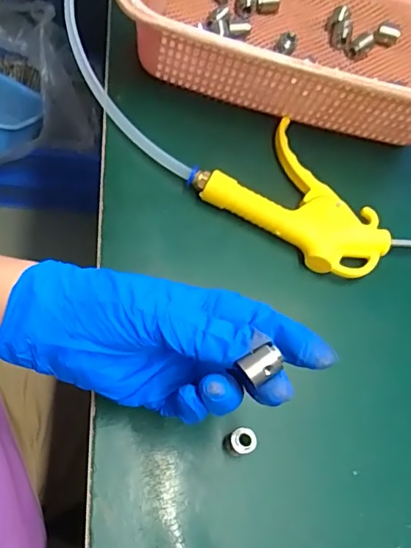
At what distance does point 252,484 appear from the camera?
310 mm

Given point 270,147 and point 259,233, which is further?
point 270,147

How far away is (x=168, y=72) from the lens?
1.352 feet

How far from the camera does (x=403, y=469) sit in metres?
0.34

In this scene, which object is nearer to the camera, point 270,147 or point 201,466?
point 201,466

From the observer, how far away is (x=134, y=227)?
1.219ft

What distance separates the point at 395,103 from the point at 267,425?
0.24m

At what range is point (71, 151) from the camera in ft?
3.57

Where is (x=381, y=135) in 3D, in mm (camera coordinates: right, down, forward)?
(130, -102, 439)

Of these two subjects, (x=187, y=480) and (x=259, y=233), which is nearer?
(x=187, y=480)

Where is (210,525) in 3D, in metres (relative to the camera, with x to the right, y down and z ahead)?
(0.002, 0.152, 0.291)

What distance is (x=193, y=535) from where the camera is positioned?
28.5 cm

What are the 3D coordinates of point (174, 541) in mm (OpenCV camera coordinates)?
(-19, 158, 280)

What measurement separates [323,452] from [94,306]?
0.602 ft

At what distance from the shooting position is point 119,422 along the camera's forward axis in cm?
30.4

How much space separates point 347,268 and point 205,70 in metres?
0.18

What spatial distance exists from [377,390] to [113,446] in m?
0.19

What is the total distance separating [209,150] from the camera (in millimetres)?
438

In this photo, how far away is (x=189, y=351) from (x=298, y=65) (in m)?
0.23

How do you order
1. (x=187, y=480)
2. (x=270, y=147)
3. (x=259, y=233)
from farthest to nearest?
(x=270, y=147), (x=259, y=233), (x=187, y=480)

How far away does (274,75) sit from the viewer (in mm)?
392

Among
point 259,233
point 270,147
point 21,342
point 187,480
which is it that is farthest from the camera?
point 270,147

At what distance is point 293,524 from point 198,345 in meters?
0.15
